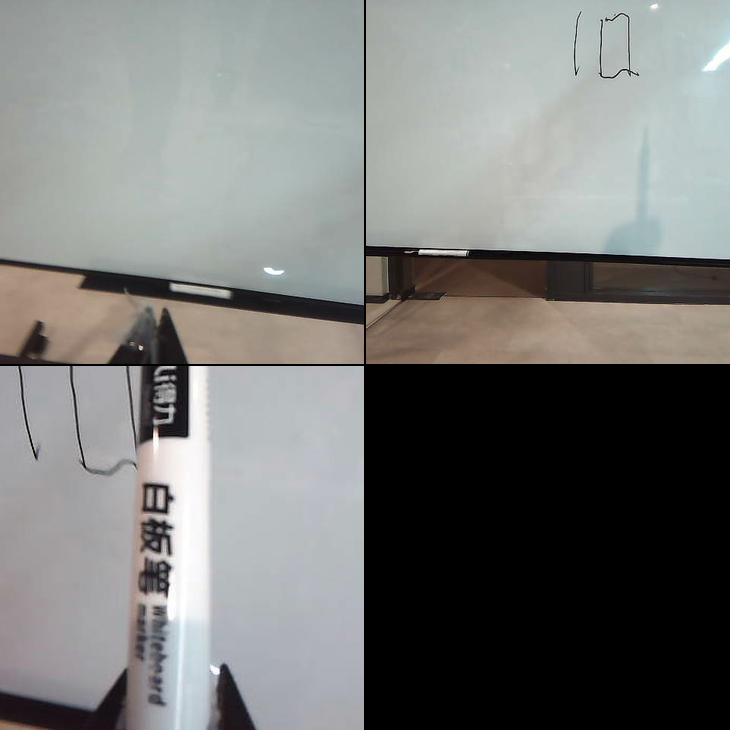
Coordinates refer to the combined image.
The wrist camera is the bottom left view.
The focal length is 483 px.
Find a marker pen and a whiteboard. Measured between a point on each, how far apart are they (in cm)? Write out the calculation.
Marker pen: at (170, 499), depth ≈ 9.0 cm
Whiteboard: at (336, 445), depth ≈ 39.7 cm
Offset in the image plane ≈ 10.9 cm
Depth offset = 39.7 - 9.0 = 30.7 cm
Straight-line distance = √(offset in the image plane² + depth offset²) = √(10.9² + 30.7²) = 32.6 cm
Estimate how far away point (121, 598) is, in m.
0.532
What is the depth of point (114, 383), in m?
0.414
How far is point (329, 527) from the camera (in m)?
0.434
